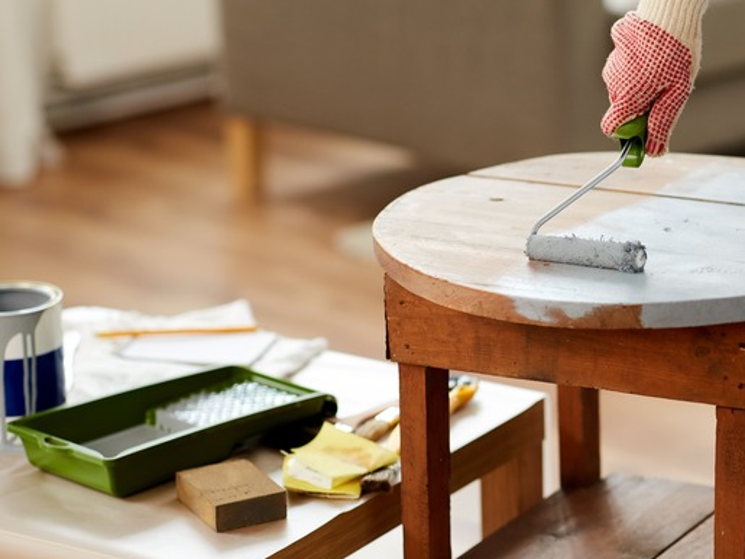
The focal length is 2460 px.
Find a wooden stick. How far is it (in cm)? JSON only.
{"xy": [177, 330], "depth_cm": 266.8}
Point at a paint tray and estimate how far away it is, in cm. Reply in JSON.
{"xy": [164, 427], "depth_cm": 237.2}
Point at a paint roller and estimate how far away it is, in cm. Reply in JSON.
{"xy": [601, 246], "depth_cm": 203.0}
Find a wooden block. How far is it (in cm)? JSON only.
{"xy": [232, 496], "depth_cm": 217.4}
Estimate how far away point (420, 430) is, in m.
2.14
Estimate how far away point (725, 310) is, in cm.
195.4
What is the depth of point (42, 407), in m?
2.37
